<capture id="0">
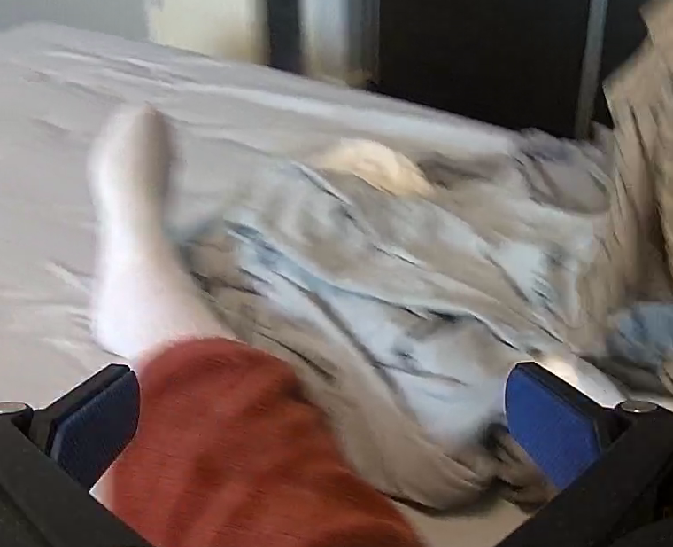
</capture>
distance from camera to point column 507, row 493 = 39.7 centimeters
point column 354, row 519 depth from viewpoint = 30.3 centimeters
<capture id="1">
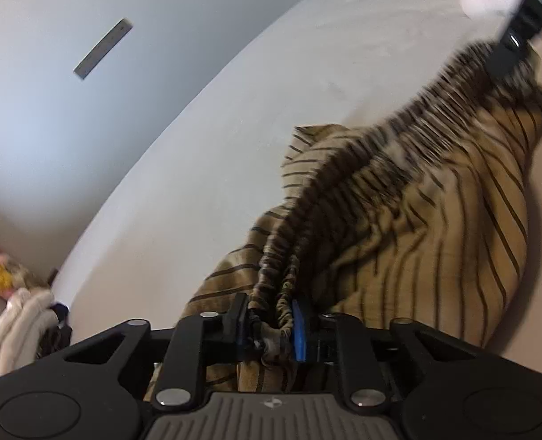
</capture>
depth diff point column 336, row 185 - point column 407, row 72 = -13.5 centimeters
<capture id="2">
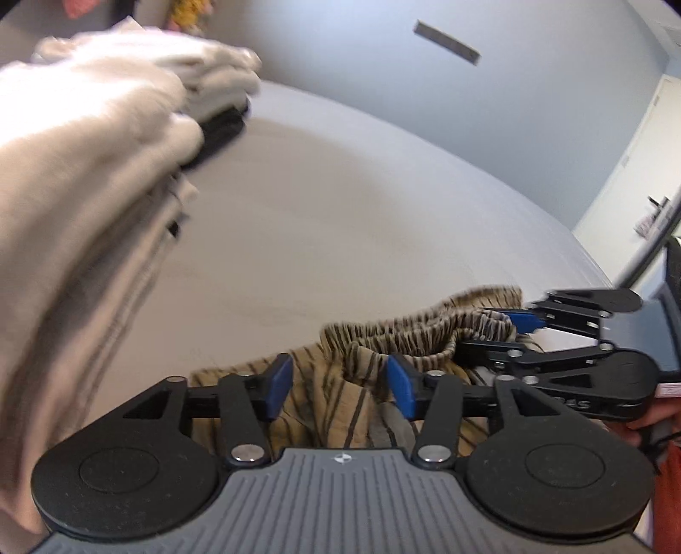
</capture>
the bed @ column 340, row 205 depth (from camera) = 40.4 centimeters
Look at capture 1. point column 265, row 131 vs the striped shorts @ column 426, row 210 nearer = the striped shorts @ column 426, row 210
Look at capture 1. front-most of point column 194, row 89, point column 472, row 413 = point column 472, row 413
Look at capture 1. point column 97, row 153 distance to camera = 176.8 centimeters
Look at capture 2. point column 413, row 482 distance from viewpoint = 5.2 centimeters
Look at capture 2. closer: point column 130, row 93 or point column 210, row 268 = point column 130, row 93
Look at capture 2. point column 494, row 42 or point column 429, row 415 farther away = point column 494, row 42
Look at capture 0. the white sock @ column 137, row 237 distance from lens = 50.7 centimeters
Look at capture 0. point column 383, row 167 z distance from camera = 68.1 centimeters
